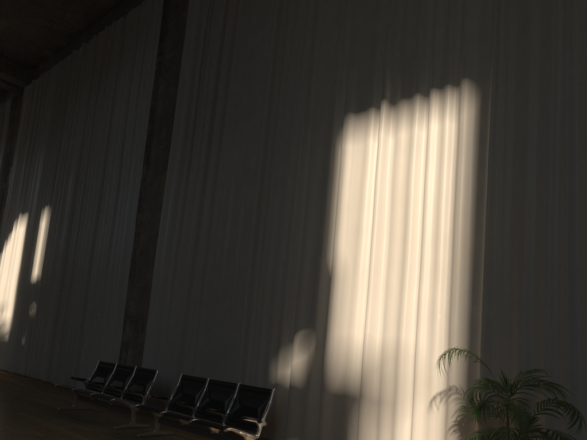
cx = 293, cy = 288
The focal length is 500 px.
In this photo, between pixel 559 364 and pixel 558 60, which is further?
pixel 558 60

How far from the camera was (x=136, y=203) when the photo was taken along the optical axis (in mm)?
10091

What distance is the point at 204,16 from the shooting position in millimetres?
9381

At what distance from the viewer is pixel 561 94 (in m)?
4.91

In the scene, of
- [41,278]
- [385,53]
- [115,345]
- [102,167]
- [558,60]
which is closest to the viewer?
[558,60]

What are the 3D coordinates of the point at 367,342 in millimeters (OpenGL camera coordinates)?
(856, -631, -5857)

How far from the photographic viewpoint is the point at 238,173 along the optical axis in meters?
8.01

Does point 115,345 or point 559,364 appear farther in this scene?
point 115,345

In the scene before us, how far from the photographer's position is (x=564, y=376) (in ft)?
14.7

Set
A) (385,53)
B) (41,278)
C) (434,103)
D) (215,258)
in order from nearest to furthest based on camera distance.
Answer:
(434,103) < (385,53) < (215,258) < (41,278)

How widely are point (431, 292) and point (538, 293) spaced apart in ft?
3.58

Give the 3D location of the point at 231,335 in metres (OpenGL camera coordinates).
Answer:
(-0.92, -0.71, -7.55)

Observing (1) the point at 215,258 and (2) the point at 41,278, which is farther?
(2) the point at 41,278

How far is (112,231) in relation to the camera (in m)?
10.6

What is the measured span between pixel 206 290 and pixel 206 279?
0.57 ft

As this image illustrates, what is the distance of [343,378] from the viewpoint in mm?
6079

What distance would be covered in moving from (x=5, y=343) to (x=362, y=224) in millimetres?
11576

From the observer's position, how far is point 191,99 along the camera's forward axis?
9340mm

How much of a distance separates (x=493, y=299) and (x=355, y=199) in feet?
7.20

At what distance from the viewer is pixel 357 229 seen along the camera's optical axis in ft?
20.7

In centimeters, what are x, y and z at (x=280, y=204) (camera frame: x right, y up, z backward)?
(-20, 121, -733)

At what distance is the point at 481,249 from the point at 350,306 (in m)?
1.70

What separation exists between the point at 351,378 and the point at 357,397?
23 cm
